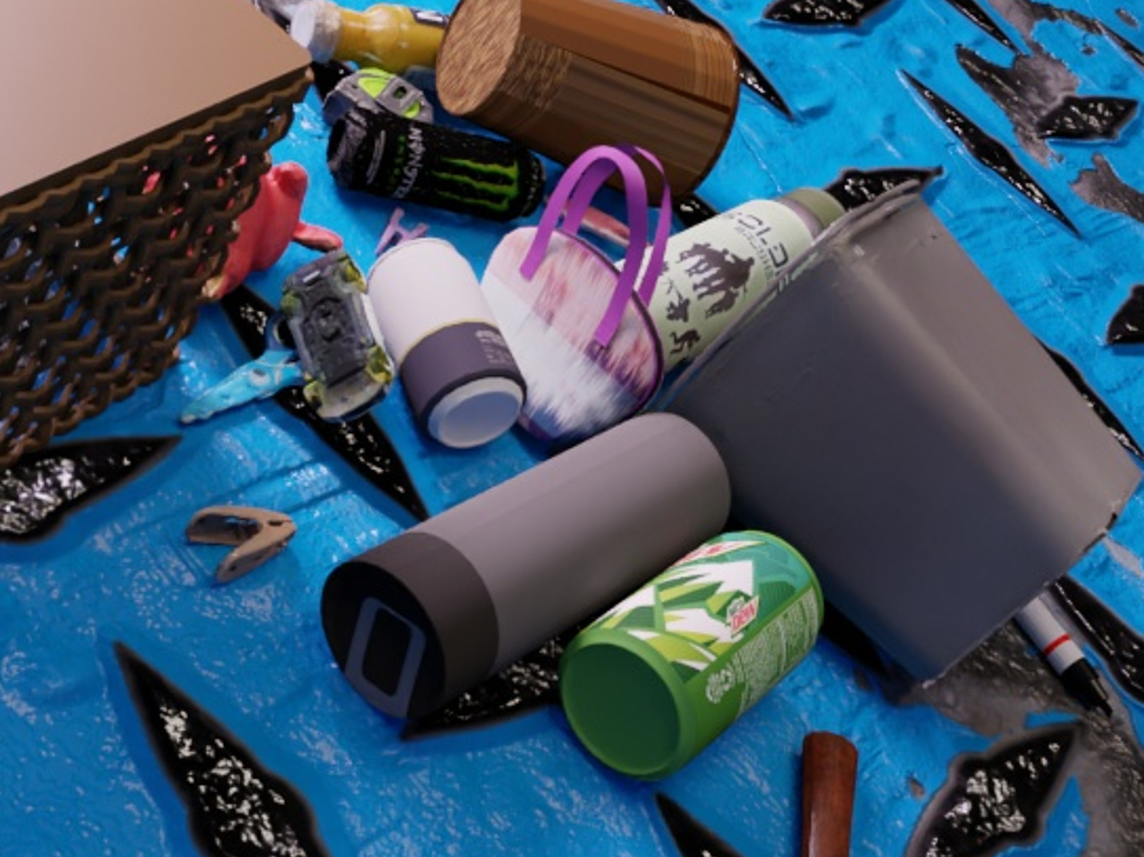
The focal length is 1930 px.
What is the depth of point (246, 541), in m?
0.95
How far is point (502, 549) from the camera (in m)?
0.96
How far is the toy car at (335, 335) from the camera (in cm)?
106.4
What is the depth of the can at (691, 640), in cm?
100.2
